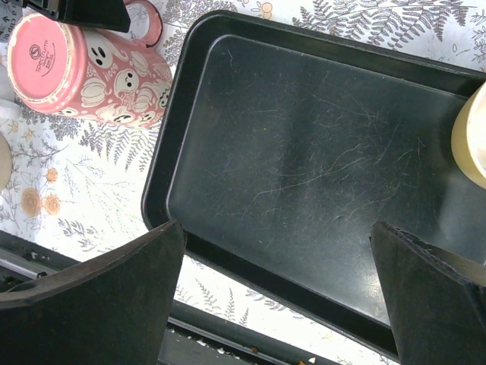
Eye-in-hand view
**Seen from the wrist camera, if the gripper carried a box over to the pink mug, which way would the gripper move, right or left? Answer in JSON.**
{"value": "left"}

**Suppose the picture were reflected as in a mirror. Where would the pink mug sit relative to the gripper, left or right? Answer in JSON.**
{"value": "right"}

